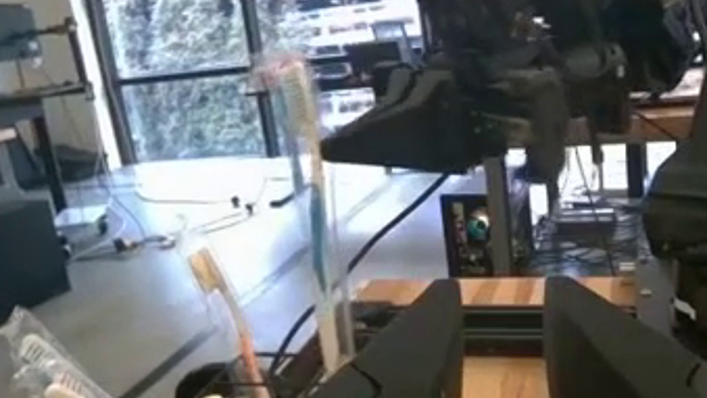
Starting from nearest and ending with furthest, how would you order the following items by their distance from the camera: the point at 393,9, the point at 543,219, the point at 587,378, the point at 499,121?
the point at 587,378 → the point at 499,121 → the point at 543,219 → the point at 393,9

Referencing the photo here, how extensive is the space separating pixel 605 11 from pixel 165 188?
507.5 cm

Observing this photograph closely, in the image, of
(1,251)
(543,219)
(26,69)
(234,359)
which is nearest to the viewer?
(234,359)

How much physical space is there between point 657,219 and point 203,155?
5170 mm

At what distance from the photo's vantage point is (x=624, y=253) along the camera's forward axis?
2.546 m

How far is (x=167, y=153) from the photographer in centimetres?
563.3

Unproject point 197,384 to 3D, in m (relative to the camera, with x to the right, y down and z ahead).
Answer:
(-0.120, 0.145, 0.553)

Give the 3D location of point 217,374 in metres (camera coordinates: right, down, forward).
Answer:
(-0.094, 0.124, 0.498)

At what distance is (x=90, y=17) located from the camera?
5.499 meters

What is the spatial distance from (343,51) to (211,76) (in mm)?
1096

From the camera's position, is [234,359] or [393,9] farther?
[393,9]

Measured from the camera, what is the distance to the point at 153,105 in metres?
5.566

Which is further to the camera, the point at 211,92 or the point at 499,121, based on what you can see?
the point at 211,92

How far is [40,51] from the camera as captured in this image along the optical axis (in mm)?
4333

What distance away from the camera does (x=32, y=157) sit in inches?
166.23

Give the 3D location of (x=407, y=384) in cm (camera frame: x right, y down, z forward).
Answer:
(0.6, 1.9, 6.9)

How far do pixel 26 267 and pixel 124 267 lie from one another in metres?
0.527

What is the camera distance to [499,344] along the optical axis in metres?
0.624

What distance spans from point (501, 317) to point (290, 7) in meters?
4.581

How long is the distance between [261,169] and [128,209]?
3.203 ft

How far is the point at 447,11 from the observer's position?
37.8 centimetres

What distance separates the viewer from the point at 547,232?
113.44 inches
